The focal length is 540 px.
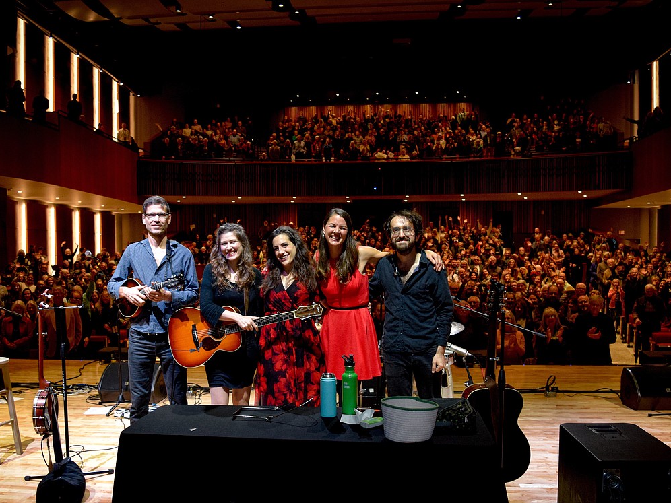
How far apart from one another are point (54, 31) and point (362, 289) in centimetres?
1352

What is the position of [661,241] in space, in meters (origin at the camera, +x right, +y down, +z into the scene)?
(9.93, -0.31, 16.15)

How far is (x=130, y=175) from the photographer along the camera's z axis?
46.7 ft

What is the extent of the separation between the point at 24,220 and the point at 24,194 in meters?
1.18

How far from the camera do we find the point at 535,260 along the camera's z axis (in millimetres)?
10921

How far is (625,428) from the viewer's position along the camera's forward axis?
2.55 metres

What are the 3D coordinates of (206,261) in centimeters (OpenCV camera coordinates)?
(-324, 26, 1355)

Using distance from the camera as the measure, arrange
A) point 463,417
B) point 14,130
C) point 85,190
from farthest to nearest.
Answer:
point 85,190 → point 14,130 → point 463,417

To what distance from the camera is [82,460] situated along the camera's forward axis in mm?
3565

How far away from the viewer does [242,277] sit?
3.05 metres

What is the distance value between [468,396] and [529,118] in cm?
1491

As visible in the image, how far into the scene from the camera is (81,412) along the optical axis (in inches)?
188

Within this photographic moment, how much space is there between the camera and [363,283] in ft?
9.90

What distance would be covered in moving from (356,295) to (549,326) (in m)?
4.52

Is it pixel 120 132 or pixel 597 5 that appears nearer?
pixel 597 5

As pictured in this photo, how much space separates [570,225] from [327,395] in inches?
685

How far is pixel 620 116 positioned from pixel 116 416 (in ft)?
57.6

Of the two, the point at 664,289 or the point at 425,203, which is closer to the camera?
the point at 664,289

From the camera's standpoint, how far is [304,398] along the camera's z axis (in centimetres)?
285

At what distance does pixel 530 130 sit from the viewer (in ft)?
46.8

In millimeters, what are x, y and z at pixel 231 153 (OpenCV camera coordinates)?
(-2909, -2752, 15078)

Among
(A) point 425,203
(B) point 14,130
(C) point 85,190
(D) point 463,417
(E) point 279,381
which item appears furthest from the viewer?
(A) point 425,203
